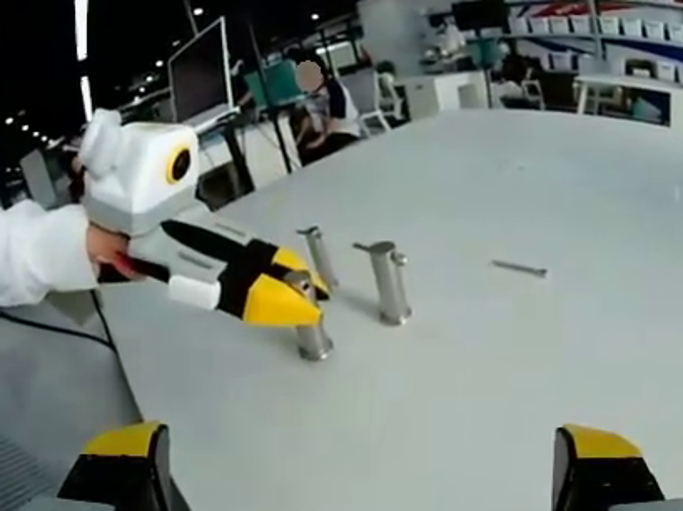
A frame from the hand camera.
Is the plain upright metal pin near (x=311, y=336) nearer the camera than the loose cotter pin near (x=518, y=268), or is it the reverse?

Closer: the plain upright metal pin

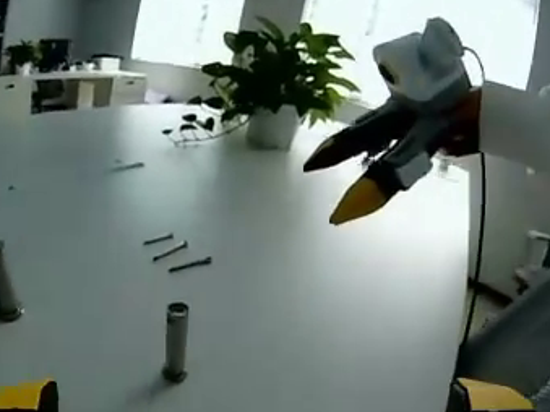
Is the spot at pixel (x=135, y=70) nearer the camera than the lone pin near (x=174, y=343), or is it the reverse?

Closer: the lone pin near (x=174, y=343)

